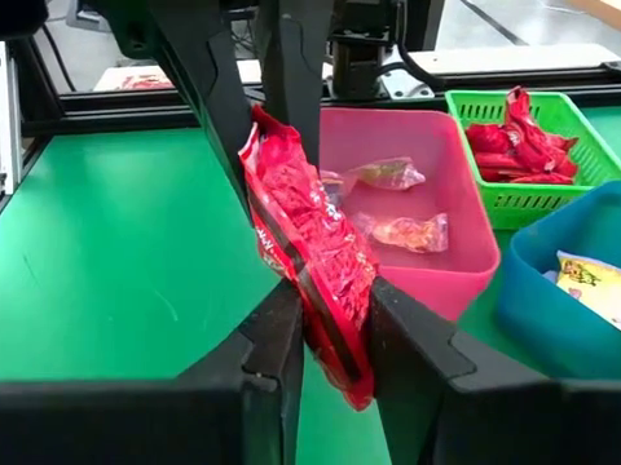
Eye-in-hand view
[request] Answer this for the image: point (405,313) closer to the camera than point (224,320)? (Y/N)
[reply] Y.
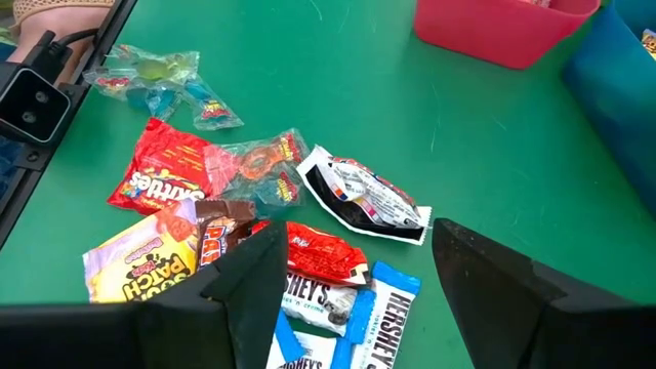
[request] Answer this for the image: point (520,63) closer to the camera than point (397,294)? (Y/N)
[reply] N.
